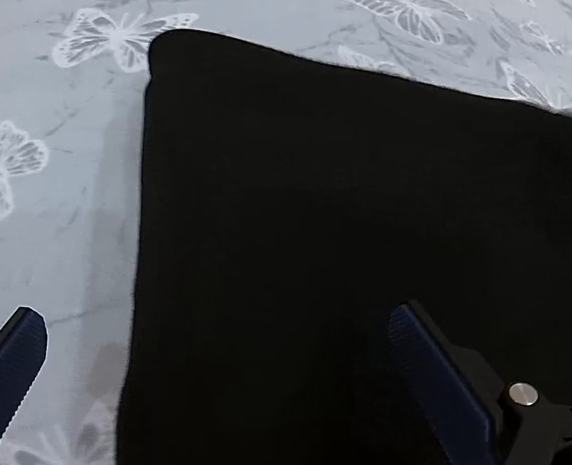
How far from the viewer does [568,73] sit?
1.130ft

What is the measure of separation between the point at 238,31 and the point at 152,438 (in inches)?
11.29

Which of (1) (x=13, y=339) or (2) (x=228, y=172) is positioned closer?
(1) (x=13, y=339)

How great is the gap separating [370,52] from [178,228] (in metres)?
0.23

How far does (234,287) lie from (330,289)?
33mm

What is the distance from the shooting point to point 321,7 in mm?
336

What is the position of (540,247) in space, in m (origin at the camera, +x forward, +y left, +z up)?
(0.172, -0.119, -0.010)

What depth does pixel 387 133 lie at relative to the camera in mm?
184

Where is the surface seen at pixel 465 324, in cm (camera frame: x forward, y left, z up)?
(14.9, -6.8, -3.5)

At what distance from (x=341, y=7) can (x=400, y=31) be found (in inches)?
2.25

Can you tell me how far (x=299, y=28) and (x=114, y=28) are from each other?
0.15 meters

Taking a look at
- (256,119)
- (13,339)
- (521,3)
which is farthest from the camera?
(521,3)

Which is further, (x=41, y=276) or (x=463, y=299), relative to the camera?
(x=41, y=276)

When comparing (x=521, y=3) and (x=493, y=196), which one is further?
(x=521, y=3)

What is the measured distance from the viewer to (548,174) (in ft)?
0.64

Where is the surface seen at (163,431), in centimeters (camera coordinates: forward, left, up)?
(11.8, 3.5, -6.3)

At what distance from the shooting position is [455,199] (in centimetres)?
17.5

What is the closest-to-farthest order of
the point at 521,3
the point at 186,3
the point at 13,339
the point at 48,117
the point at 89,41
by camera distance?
the point at 13,339 < the point at 48,117 < the point at 89,41 < the point at 186,3 < the point at 521,3

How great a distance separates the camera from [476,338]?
14.7 centimetres

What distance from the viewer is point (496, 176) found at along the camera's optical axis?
18.9 centimetres

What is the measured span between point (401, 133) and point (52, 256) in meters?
0.18

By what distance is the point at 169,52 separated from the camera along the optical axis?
0.19 m

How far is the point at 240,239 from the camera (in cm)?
15.0
